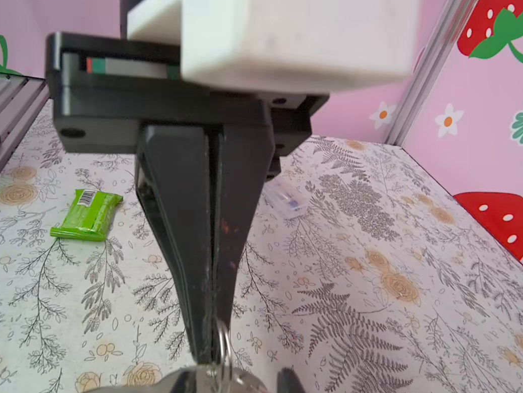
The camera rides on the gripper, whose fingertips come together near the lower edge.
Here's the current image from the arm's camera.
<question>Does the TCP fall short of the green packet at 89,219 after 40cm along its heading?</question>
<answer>no</answer>
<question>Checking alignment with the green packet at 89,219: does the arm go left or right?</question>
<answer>left</answer>
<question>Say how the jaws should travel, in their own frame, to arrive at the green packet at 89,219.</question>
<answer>left by 15.2cm, then down by 9.3cm, then forward by 25.1cm</answer>
